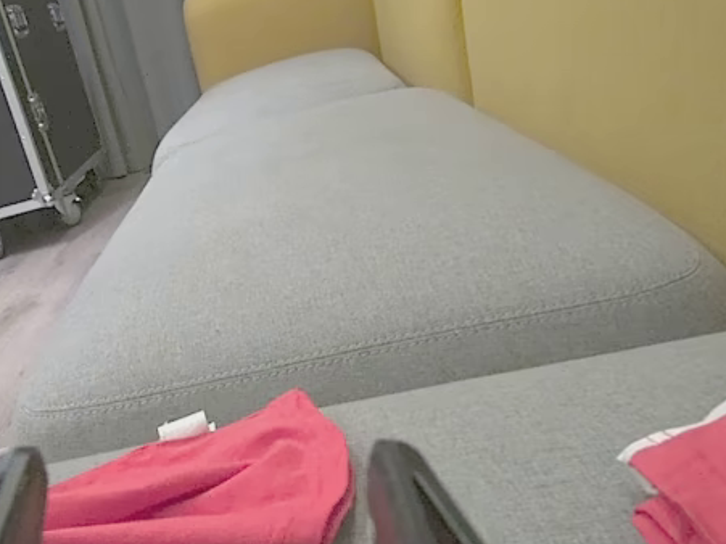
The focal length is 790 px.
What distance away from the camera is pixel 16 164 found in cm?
245.1

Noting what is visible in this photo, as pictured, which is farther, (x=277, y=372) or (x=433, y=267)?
(x=433, y=267)

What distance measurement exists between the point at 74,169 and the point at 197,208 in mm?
2135

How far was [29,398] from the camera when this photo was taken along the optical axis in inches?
23.13

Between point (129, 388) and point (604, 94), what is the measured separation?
0.57 metres

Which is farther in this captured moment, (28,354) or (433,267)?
(28,354)

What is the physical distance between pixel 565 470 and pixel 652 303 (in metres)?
0.30

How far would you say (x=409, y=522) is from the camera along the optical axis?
9.1cm

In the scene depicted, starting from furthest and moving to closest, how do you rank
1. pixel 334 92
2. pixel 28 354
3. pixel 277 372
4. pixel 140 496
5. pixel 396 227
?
pixel 334 92, pixel 28 354, pixel 396 227, pixel 277 372, pixel 140 496

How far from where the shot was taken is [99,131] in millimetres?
3348

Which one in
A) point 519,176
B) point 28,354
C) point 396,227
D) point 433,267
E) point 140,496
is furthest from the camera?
point 28,354

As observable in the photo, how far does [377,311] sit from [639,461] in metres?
0.33

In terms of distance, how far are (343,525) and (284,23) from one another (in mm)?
2546

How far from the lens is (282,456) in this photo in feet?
1.08

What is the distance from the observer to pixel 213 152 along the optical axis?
1.27 metres

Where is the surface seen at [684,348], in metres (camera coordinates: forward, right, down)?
(0.428, 0.156, 0.040)

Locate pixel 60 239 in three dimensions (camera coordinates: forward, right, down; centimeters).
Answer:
(261.3, -101.9, -12.6)

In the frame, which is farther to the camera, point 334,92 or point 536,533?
point 334,92

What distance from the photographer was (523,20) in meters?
1.15

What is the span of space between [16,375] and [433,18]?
3.573 ft

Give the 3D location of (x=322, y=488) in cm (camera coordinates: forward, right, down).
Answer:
(30.4, -1.5, 8.4)

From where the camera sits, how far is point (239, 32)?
2.68 meters

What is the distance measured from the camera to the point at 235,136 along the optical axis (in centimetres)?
137.0
